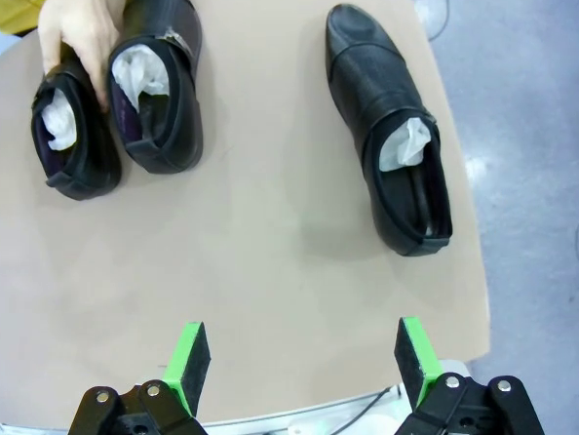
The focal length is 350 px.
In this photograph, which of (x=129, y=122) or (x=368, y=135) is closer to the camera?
(x=368, y=135)

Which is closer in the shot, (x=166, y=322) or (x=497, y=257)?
(x=166, y=322)

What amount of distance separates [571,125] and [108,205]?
70.14 inches

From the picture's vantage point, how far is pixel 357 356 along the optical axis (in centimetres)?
38.4

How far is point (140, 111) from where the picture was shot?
334 millimetres

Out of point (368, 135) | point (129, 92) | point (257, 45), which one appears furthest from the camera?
point (257, 45)

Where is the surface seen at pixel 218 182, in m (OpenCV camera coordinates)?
(-0.076, -0.037, 0.376)

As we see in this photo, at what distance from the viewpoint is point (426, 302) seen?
1.240 ft

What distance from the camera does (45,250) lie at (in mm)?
387

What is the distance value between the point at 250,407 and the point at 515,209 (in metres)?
1.33

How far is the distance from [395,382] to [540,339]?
1400 millimetres

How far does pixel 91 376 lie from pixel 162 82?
0.39 meters

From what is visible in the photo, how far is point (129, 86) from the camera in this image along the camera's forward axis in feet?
1.02

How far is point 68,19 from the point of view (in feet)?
0.92

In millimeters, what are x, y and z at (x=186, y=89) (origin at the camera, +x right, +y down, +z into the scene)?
(-96, -119, 307)

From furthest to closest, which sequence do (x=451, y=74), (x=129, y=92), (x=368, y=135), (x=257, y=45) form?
(x=451, y=74), (x=257, y=45), (x=129, y=92), (x=368, y=135)

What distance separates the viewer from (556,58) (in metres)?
1.21

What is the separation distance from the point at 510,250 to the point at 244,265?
1.30m

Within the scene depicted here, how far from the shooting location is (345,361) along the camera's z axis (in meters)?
0.39

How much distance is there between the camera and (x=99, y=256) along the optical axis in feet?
1.26

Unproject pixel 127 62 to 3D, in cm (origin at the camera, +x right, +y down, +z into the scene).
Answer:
(-15.7, -14.9, 29.5)

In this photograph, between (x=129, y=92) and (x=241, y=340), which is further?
(x=241, y=340)

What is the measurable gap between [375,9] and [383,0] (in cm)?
1.7
